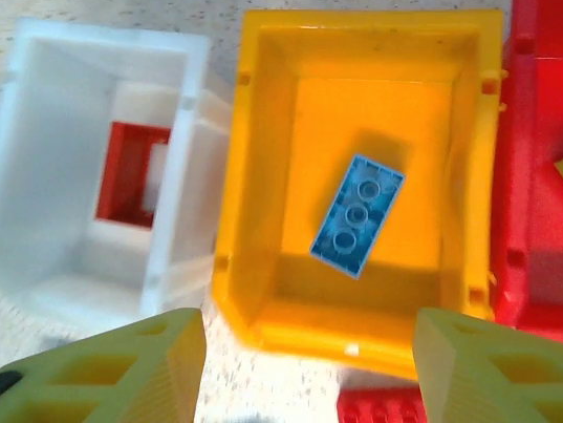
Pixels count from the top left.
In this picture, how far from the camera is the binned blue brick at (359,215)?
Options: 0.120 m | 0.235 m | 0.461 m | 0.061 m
0.235 m
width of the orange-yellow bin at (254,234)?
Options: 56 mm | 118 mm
118 mm
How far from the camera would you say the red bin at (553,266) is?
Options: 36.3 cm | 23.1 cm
23.1 cm
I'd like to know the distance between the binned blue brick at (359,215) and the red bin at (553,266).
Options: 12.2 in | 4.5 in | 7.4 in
4.5 in
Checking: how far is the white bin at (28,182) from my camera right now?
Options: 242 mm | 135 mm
242 mm
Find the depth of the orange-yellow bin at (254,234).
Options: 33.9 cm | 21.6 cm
21.6 cm
